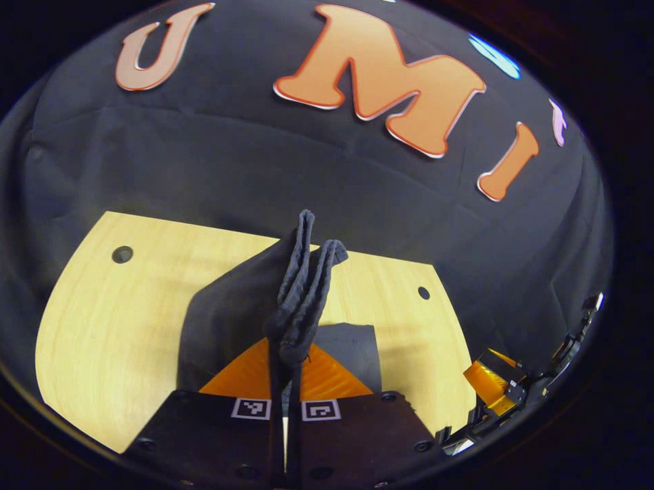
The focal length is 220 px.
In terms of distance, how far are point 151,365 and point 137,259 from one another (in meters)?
0.267

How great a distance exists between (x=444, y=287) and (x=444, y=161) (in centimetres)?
56.2

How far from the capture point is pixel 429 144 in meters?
0.386

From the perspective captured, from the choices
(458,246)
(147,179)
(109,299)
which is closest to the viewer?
(109,299)

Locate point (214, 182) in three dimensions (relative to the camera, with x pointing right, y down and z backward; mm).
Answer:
(-249, -164, -427)

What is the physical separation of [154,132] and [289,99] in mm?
299

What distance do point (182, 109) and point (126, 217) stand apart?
0.370m

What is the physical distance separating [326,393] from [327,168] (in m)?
0.440

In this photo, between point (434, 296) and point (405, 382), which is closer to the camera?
point (405, 382)

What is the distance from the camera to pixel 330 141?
1.265 feet

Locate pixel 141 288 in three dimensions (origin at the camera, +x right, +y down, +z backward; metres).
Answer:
(-0.358, 0.098, -0.304)

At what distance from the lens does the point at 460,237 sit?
59.8 cm

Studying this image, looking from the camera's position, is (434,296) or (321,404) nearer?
(321,404)

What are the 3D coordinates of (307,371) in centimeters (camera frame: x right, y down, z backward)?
(-0.7, 7.5, -9.6)

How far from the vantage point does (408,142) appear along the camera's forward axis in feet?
1.271

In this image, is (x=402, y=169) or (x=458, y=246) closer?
(x=402, y=169)

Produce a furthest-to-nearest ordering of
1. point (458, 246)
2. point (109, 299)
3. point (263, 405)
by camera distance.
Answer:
1. point (458, 246)
2. point (109, 299)
3. point (263, 405)

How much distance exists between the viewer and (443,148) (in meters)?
0.392

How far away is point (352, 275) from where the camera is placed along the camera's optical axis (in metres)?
0.577

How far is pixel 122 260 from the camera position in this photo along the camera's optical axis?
1.035 feet

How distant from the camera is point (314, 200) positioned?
50.1 cm

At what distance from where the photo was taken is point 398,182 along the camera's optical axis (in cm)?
47.9

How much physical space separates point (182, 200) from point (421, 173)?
588 mm
